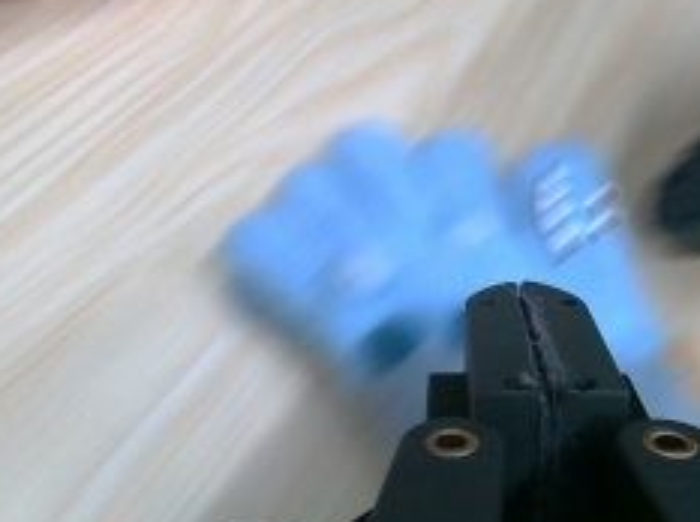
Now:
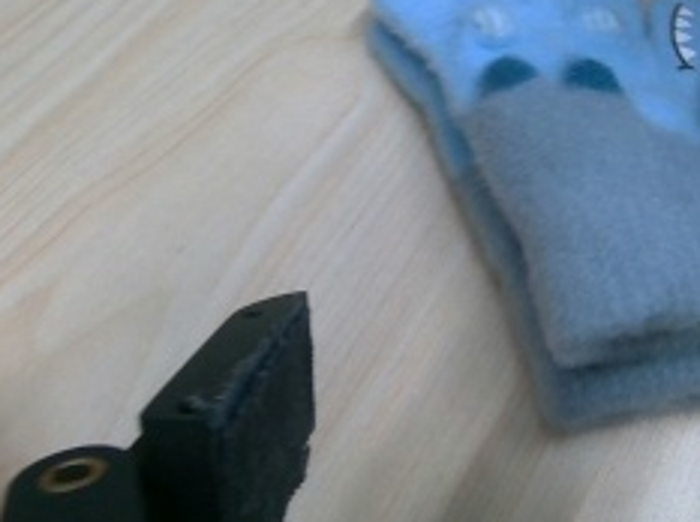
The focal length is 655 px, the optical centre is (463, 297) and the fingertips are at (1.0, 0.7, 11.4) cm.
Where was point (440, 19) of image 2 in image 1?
[303, 276]
